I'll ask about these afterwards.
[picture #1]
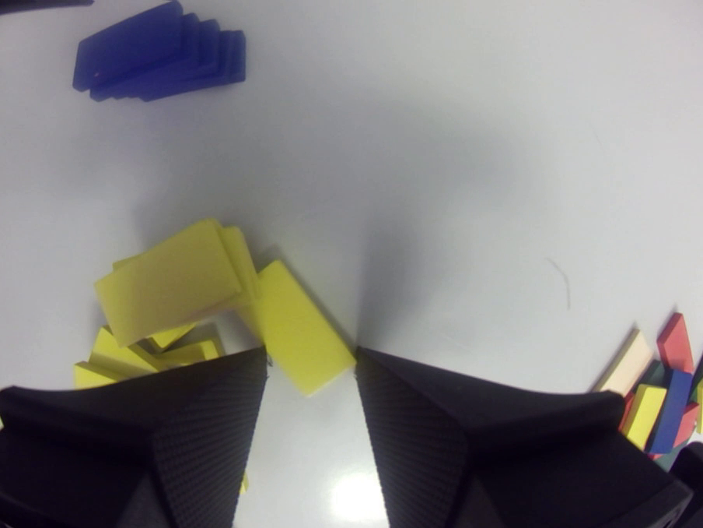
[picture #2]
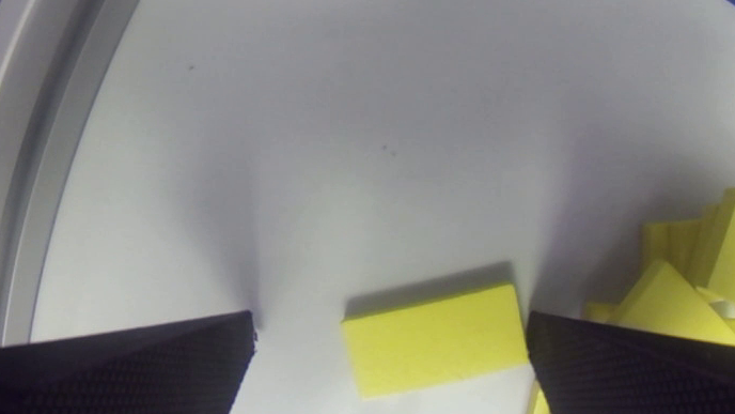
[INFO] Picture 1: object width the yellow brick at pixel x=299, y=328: 0.022 metres
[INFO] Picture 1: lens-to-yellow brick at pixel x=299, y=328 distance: 0.111 metres
